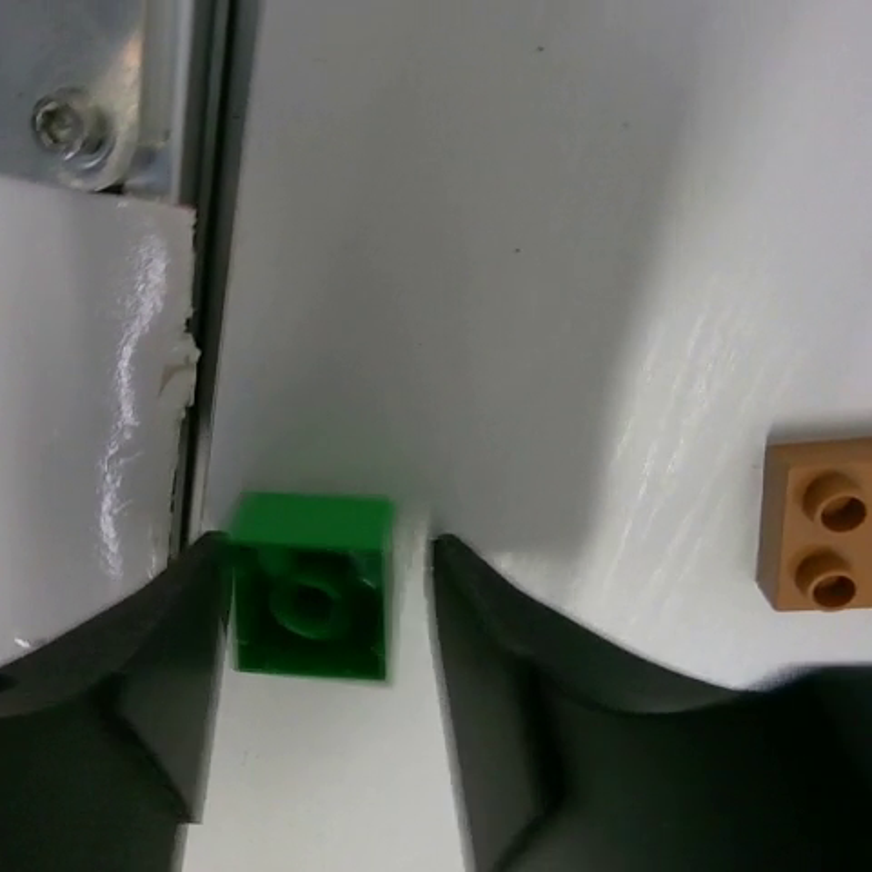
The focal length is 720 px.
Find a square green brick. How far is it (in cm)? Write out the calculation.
Location: (309, 562)
Opposite edges: (304, 674), (312, 496)
Apparent size = √((312 − 304)² + (674 − 496)²) = 178 px
Real size ≈ 3.5 cm
Distance from the camera = focal length × real size ÷ apparent size = 720 × 3.5 ÷ 178 = 14.2 cm
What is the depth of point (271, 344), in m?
0.138
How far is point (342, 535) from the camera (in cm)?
13.3
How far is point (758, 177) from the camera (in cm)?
11.5
